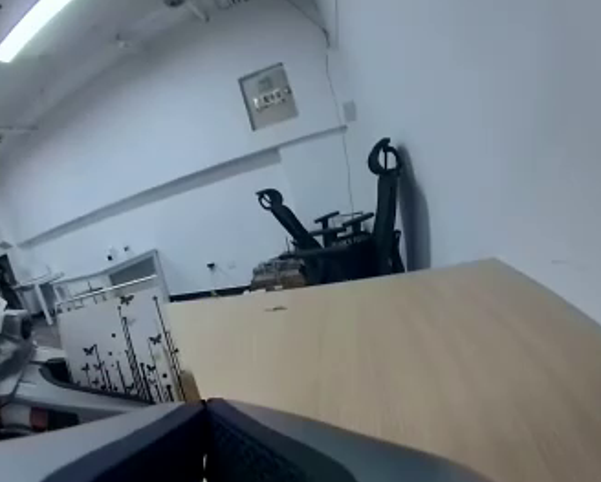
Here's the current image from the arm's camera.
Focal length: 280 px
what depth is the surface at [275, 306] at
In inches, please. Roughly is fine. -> Roughly 26in from the viewpoint.
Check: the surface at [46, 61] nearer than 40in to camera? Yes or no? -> no
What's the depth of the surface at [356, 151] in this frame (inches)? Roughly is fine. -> That's 93in.
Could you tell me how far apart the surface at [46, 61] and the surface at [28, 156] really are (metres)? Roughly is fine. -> I'd say 1.56m.
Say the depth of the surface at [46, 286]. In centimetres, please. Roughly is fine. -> Around 286cm.
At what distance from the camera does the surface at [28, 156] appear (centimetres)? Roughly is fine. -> About 252cm from the camera.
